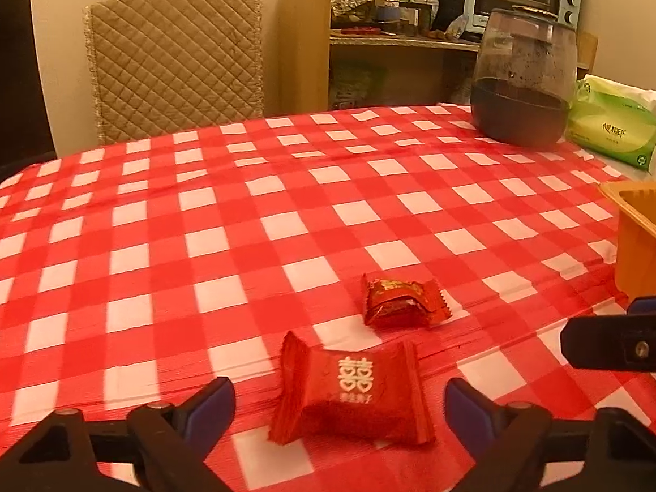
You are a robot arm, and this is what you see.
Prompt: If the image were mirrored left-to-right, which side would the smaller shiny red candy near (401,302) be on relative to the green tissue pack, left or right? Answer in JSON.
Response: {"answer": "right"}

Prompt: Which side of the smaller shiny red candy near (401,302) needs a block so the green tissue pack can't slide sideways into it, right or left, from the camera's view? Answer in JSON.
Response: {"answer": "right"}

